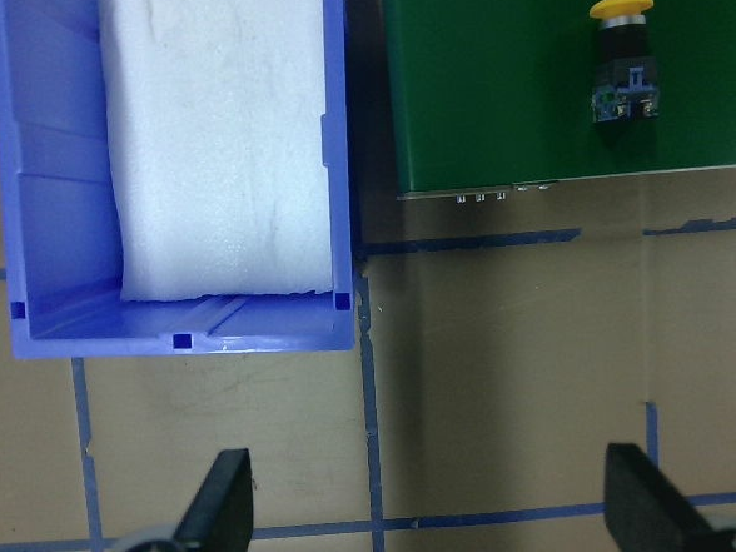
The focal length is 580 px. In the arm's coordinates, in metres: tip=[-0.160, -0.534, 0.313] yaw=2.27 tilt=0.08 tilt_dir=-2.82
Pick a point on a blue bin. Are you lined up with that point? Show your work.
Blue bin: pixel (68, 311)
Going straight down, the gripper lands at: (385, 309)
Error right in the picture: about -0.211 m
Error up in the picture: about 0.016 m
Picture right, in the arm's axes = (cos(yaw), sin(yaw)) = (cos(2.27), sin(2.27)) = (-0.644, 0.765)
Picture up, in the arm's axes = (-sin(yaw), cos(yaw)) = (-0.765, -0.644)
Move = error right * picture right + error up * picture up = -0.211 * (-0.644, 0.765) + 0.016 * (-0.765, -0.644) = (0.124, -0.172) m
New position = tip + move = (-0.160, -0.534) + (0.124, -0.172) = (-0.036, -0.706) m
Distance to move = sqrt(0.124^2 + (-0.172)^2) = 0.212 m
Lined up (within 0.02 m)? 0.212 >= 0.02, so no
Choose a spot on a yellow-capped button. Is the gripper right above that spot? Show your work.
Yellow-capped button: pixel (632, 4)
Going straight down, the gripper lands at: (385, 309)
Error right in the picture: about 0.161 m
Error up in the picture: about 0.211 m
Picture right, in the arm's axes = (cos(yaw), sin(yaw)) = (cos(2.27), sin(2.27)) = (-0.644, 0.765)
Picture up, in the arm's axes = (-sin(yaw), cos(yaw)) = (-0.765, -0.644)
Move = error right * picture right + error up * picture up = 0.161 * (-0.644, 0.765) + 0.211 * (-0.765, -0.644) = (-0.265, -0.013) m
New position = tip + move = (-0.160, -0.534) + (-0.265, -0.013) = (-0.425, -0.547) m
Distance to move = sqrt((-0.265)^2 + (-0.013)^2) = 0.265 m
Lined up (within 0.02 m)? 0.265 >= 0.02, so no
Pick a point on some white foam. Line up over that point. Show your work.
White foam: pixel (213, 35)
Going straight down, the gripper lands at: (385, 309)
Error right in the picture: about -0.126 m
Error up in the picture: about 0.212 m
Picture right, in the arm's axes = (cos(yaw), sin(yaw)) = (cos(2.27), sin(2.27)) = (-0.644, 0.765)
Picture up, in the arm's axes = (-sin(yaw), cos(yaw)) = (-0.765, -0.644)
Move = error right * picture right + error up * picture up = -0.126 * (-0.644, 0.765) + 0.212 * (-0.765, -0.644) = (-0.081, -0.233) m
New position = tip + move = (-0.160, -0.534) + (-0.081, -0.233) = (-0.241, -0.767) m
Distance to move = sqrt((-0.081)^2 + (-0.233)^2) = 0.247 m
Lined up before moving (within 0.02 m)? 0.247 >= 0.02, so no
